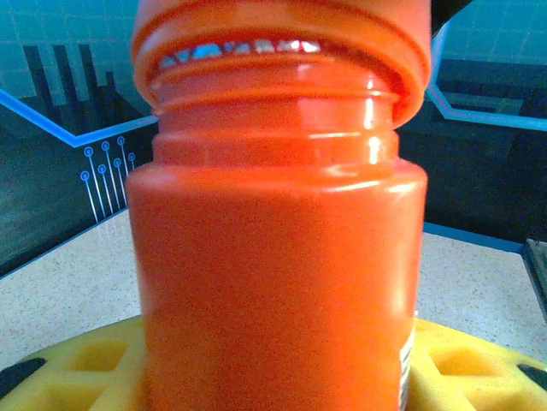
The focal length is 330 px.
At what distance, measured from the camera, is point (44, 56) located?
19.10 inches

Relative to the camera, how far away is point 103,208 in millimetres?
643

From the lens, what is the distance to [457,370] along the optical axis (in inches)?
2.63

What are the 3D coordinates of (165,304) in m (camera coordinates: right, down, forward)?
(-0.016, 0.015, 0.050)

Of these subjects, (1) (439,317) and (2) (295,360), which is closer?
(2) (295,360)

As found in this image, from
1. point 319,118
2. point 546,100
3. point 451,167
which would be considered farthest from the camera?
point 451,167

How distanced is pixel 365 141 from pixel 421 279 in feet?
1.686

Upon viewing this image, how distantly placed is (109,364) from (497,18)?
2.122ft

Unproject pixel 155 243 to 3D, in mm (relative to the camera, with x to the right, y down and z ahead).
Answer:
(-17, 6, 48)

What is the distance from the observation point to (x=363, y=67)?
0.046 meters

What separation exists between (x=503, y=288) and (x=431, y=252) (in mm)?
114

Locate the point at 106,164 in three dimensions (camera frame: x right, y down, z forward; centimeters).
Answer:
(-31.6, -7.6, 62.6)

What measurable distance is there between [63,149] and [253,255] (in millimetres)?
614

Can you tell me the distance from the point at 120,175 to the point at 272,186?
0.693 meters

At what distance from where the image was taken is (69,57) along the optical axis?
0.520 metres

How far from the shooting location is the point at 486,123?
21.84 inches

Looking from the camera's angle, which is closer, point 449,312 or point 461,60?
point 449,312

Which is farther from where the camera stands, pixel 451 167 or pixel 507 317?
pixel 451 167

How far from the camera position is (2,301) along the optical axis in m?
0.433

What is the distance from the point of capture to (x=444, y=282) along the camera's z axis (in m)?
0.493

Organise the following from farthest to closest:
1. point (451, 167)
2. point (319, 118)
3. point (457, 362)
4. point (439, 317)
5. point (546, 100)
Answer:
point (451, 167) → point (546, 100) → point (439, 317) → point (457, 362) → point (319, 118)

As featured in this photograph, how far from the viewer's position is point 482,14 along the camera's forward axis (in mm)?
500

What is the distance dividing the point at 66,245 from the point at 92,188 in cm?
11.6
